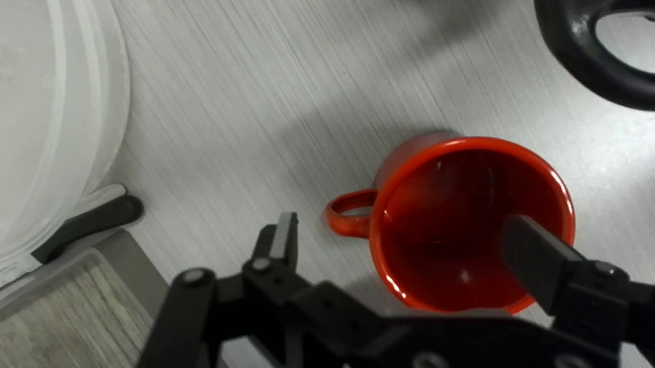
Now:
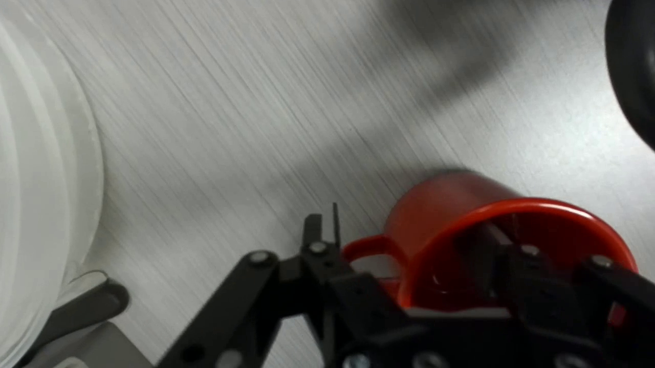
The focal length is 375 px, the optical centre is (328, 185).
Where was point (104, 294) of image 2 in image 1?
[122, 201]
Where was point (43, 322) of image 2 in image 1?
[73, 205]
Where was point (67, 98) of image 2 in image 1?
[105, 24]
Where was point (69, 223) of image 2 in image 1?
[100, 124]
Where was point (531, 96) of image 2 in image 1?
[507, 52]
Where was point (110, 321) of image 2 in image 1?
[125, 229]
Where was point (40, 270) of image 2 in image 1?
[74, 156]
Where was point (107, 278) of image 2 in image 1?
[126, 190]
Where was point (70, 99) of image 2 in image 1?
[108, 26]
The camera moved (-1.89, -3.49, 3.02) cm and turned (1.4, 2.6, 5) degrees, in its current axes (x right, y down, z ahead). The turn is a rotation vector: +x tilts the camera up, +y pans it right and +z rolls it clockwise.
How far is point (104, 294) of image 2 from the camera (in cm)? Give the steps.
Match in image 1: (122, 201)
Lens distortion: small
With the camera's turn undone = (122, 201) rotated by (-1.4, -2.6, -5) degrees = (102, 230)
Parallax in y = 230 − 294 = -64 px
Pixels from centre = 230 − 185 = 45 px
Depth = (focal length × move down − pixels from centre × move ahead) ÷ parallax = (375 × (-3.49) − 45 × 3.02) ÷ (-64) = (-1308.75 − 135.9) ÷ (-64) = -1444.65 ÷ (-64) = 22.6 cm
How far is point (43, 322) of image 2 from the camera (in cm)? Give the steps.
Match in image 1: (73, 205)
Lens distortion: small
With the camera's turn undone = (73, 205) rotated by (-1.4, -2.6, -5) degrees = (50, 239)
Parallax in y = 239 − 322 = -83 px
Pixels from centre = 239 − 185 = 54 px
Depth = (focal length × move down − pixels from centre × move ahead) ÷ parallax = (375 × (-3.49) − 54 × 3.02) ÷ (-83) = (-1308.75 − 163.08) ÷ (-83) = -1471.83 ÷ (-83) = 17.7 cm
